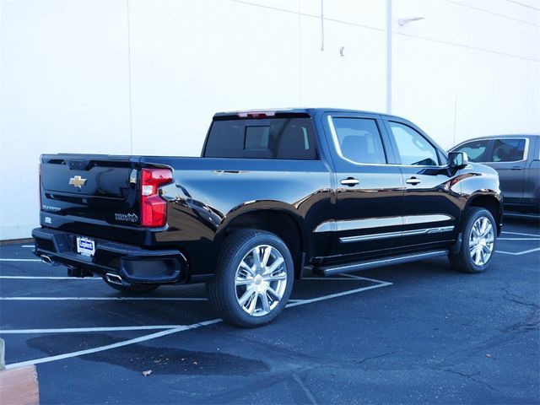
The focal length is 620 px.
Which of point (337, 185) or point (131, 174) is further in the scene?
point (337, 185)

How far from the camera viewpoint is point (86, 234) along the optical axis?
5.28 meters

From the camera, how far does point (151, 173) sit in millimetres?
4684

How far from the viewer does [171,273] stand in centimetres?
484

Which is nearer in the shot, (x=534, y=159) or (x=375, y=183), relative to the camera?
(x=375, y=183)

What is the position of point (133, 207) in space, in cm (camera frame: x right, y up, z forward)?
(-104, -4, 476)

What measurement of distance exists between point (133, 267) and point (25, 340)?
1199 millimetres

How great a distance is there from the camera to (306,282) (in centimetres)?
728

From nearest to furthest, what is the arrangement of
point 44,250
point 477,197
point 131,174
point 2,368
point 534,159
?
1. point 2,368
2. point 131,174
3. point 44,250
4. point 477,197
5. point 534,159

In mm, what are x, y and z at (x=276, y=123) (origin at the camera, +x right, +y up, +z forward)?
(63, 792, 6234)

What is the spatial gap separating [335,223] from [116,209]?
84.7 inches

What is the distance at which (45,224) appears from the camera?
578 centimetres

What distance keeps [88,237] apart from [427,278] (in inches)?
162

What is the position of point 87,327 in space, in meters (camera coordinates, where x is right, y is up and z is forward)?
(-1.59, -1.09, 5.42)

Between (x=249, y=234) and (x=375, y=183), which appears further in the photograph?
(x=375, y=183)

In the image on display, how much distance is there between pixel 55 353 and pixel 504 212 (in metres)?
10.5

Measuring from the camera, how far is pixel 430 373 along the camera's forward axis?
14.3 ft

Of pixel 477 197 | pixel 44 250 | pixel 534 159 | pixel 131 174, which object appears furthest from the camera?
pixel 534 159

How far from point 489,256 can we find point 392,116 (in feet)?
7.80

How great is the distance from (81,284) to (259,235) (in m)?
2.81

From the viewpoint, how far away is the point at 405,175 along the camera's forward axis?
264 inches

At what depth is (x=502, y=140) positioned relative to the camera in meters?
12.3

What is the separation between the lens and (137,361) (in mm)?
4578
